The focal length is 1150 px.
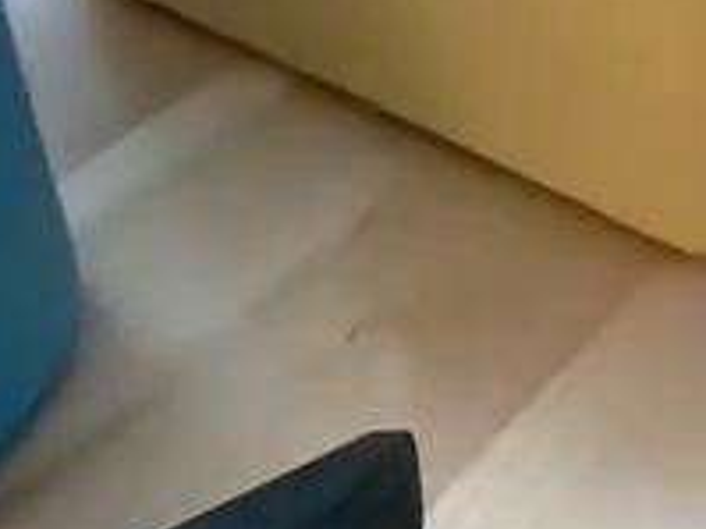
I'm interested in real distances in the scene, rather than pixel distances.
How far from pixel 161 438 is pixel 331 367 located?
0.094 feet

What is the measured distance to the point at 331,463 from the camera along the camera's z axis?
10.0 centimetres

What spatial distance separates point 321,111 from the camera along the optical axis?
23.3 cm

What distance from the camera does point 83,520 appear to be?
0.193 m

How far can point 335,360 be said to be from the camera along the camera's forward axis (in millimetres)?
202

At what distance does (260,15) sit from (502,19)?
61mm

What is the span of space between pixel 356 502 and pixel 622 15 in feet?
0.281

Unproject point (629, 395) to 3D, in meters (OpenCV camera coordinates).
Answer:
(0.046, 0.022, 0.190)

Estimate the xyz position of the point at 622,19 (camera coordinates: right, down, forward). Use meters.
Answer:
(0.036, -0.033, 0.153)

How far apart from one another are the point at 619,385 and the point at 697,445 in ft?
0.056

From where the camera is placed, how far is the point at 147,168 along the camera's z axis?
0.231 meters

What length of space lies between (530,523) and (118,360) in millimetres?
75

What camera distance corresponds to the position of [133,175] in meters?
0.230

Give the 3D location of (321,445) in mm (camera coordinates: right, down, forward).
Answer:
(-4, 30, 194)

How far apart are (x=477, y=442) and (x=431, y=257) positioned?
1.48 inches

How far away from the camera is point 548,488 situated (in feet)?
0.602

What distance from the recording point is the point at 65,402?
0.205 metres

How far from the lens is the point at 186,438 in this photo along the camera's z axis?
198 millimetres
